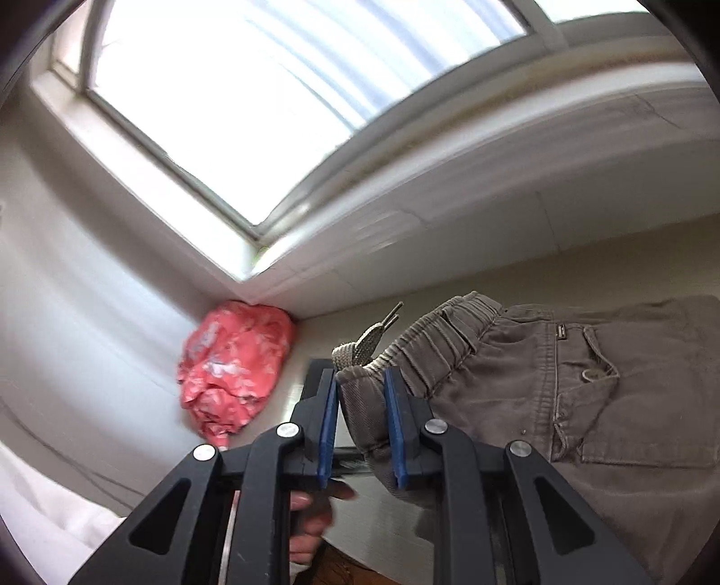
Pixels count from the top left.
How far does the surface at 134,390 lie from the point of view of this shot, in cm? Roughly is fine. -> 79 centimeters.
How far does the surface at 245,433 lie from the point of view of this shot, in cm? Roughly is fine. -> 71 centimeters.
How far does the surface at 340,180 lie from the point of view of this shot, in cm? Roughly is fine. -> 55 centimeters.
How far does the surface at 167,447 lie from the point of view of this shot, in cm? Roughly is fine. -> 82 centimeters.
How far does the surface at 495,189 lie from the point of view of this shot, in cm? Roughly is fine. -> 31 centimeters.
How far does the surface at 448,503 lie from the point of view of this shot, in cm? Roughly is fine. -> 5 centimeters.
